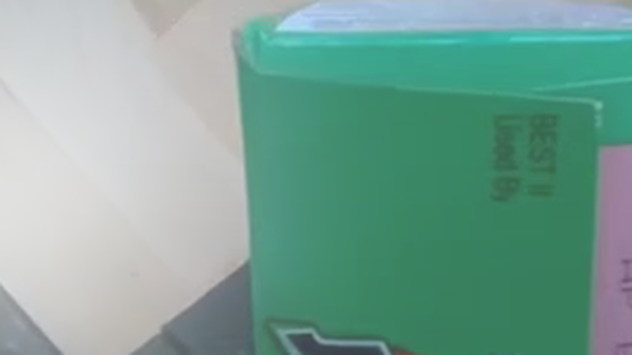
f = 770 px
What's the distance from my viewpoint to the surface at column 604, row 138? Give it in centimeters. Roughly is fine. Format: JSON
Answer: {"value_cm": 6}
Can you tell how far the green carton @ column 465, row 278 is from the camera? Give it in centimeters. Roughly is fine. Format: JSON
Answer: {"value_cm": 6}
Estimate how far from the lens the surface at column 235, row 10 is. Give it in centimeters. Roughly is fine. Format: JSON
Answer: {"value_cm": 25}
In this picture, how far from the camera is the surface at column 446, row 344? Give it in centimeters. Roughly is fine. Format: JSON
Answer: {"value_cm": 7}
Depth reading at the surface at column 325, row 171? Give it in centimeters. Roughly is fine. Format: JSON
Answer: {"value_cm": 6}
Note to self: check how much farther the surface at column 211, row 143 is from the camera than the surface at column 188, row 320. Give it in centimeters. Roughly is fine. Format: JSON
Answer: {"value_cm": 18}
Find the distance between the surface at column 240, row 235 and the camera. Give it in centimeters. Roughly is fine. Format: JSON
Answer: {"value_cm": 26}
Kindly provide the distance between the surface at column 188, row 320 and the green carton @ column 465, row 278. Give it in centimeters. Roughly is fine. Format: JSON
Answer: {"value_cm": 3}
